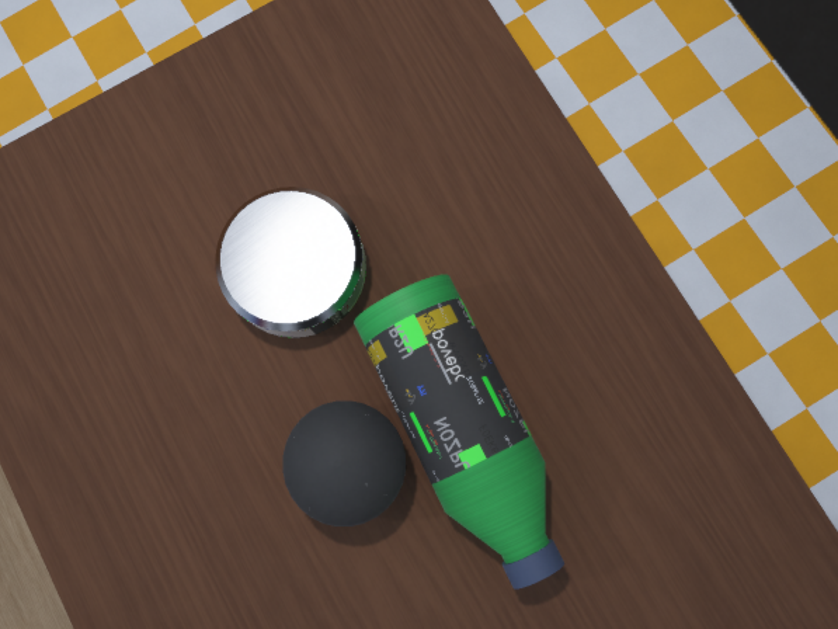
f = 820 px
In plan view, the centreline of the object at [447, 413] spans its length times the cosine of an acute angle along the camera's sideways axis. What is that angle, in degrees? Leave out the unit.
64
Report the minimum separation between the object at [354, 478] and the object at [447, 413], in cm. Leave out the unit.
0.4
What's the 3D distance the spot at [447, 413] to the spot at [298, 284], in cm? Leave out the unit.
11.3
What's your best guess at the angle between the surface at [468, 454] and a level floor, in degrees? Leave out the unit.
12
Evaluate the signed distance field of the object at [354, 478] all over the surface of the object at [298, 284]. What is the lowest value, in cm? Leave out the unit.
4.4
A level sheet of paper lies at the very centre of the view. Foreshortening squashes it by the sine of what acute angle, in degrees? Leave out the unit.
80
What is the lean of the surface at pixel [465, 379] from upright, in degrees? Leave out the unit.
71
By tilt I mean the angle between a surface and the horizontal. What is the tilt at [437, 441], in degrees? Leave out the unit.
36
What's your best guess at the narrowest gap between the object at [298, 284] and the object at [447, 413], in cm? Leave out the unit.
1.2
